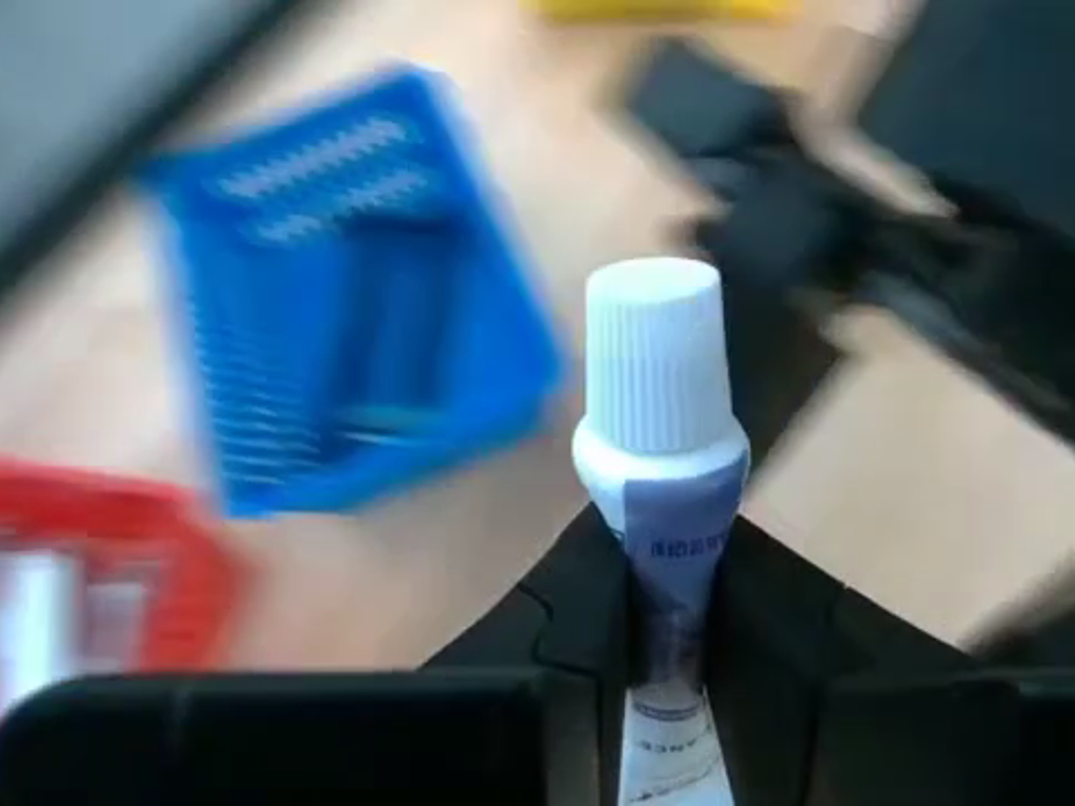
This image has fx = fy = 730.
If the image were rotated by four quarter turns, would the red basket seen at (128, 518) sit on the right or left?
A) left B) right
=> A
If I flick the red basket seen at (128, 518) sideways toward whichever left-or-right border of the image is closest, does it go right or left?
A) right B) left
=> B
